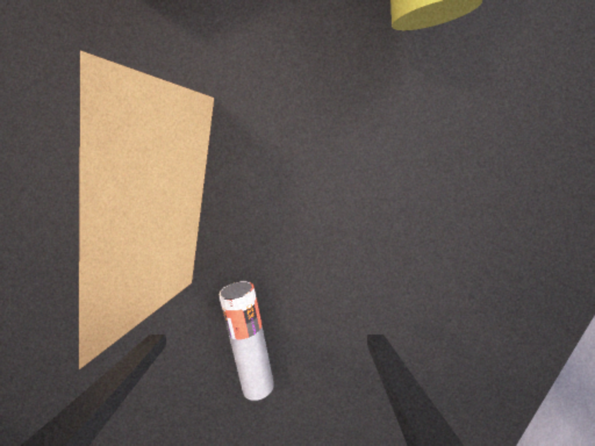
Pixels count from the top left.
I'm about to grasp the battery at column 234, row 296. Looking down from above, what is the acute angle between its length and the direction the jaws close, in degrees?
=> 82°
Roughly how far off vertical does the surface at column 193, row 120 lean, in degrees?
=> 14°
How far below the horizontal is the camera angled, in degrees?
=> 73°
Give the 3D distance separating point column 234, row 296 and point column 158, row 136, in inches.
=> 3 in
